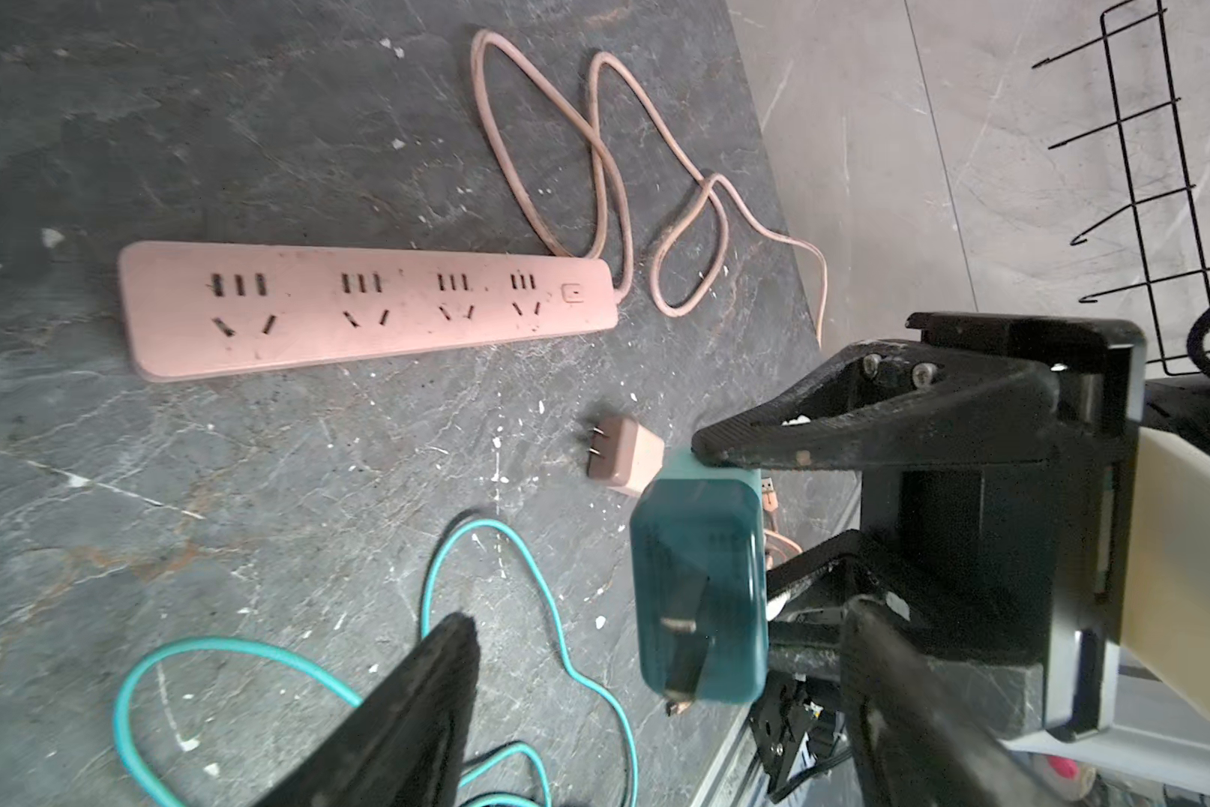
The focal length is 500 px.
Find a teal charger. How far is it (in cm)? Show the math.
Position in the image: (696, 523)
Endpoints: (634, 579), (763, 574)
Apparent span = sqrt((763 - 634)^2 + (579 - 574)^2) = 129 px
Real span ≈ 2.6 cm
Depth = focal length * real span / apparent span = 500 * 2.6 / 129 = 10.1 cm
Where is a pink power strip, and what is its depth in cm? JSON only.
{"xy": [227, 307], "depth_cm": 18.2}
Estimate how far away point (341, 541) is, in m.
0.22
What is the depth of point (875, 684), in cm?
8.1
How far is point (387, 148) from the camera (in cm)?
26.4
